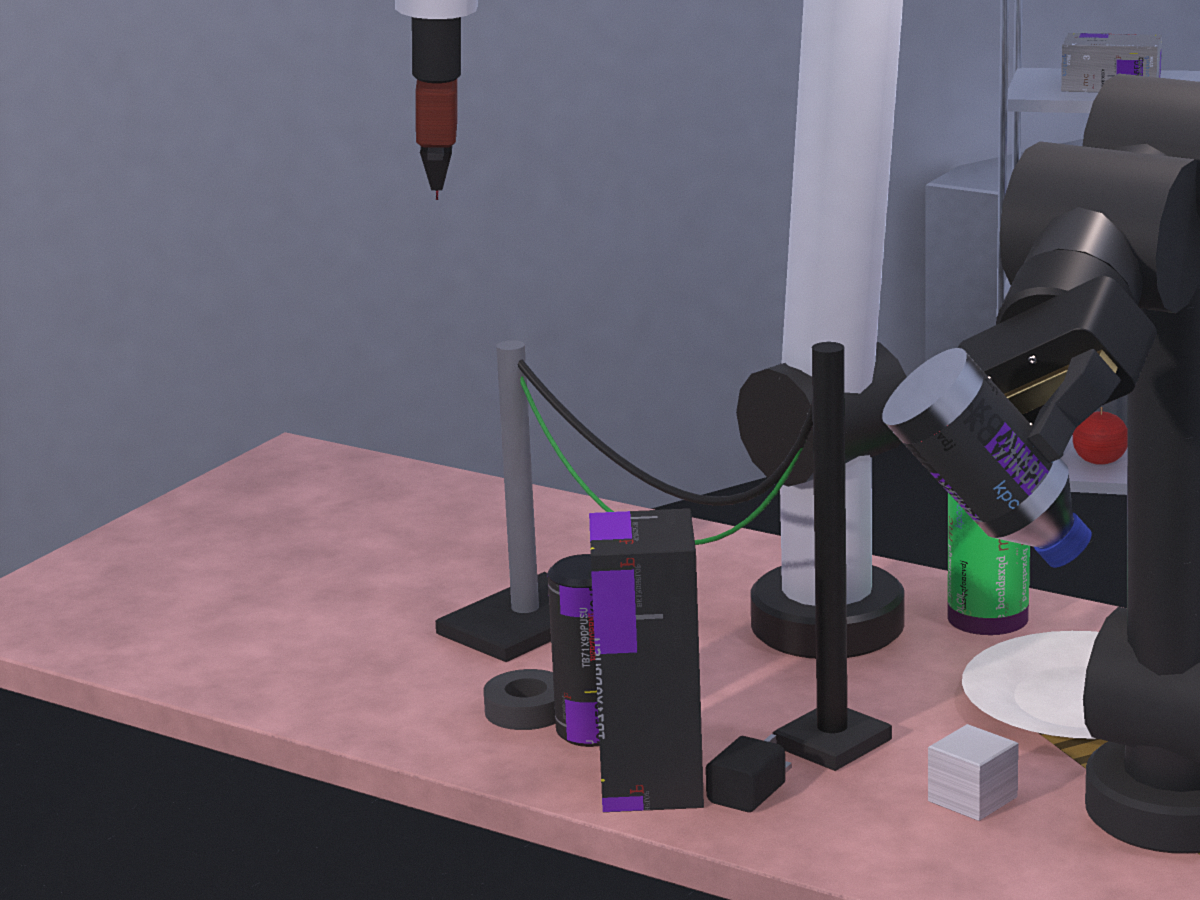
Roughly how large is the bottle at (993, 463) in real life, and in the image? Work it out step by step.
Real size ~ 13.7 cm
Edge pixels: (912, 372), (1076, 555)
Size in the image = sqrt((1076 - 912)**2 + (555 - 372)**2) = 246 px
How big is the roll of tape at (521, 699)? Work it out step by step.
Real size ~ 5.1 cm
Edge pixels: (484, 701), (553, 698)
Size in the image = sqrt((553 - 484)**2 + (701 - 698)**2) = 69 px
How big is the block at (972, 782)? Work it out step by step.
Real size ~ 6.6 cm
Edge pixels: (972, 818), (973, 726)
Size in the image = sqrt((973 - 972)**2 + (818 - 726)**2) = 92 px
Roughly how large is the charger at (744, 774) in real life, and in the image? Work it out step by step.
Real size ~ 6.2 cm
Edge pixels: (712, 802), (779, 745)
Size in the image = sqrt((779 - 712)**2 + (802 - 745)**2) = 88 px
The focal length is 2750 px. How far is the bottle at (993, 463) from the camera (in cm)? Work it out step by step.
Depth = focal length * real size / size in the image = 2750 * 13.7 / 246 = 153.2 cm
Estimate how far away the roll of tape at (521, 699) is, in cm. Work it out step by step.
Depth = focal length * real size / size in the image = 2750 * 5.1 / 69 = 203.3 cm
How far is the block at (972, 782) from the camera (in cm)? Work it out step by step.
Depth = focal length * real size / size in the image = 2750 * 6.6 / 92 = 197.3 cm
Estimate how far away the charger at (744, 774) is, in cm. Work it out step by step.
Depth = focal length * real size / size in the image = 2750 * 6.2 / 88 = 193.8 cm
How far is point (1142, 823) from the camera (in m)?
1.83
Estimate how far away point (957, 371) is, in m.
1.49
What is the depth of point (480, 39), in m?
4.17
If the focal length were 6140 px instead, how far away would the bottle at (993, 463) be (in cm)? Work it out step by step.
Depth = focal length * real size / size in the image = 6140 * 13.7 / 246 = 341.9 cm
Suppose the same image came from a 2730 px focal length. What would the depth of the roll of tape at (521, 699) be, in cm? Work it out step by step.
Depth = focal length * real size / size in the image = 2730 * 5.1 / 69 = 201.8 cm
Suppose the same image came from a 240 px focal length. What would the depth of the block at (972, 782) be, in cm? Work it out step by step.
Depth = focal length * real size / size in the image = 240 * 6.6 / 92 = 17.2 cm
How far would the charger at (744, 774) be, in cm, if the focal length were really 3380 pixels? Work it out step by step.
Depth = focal length * real size / size in the image = 3380 * 6.2 / 88 = 238.1 cm
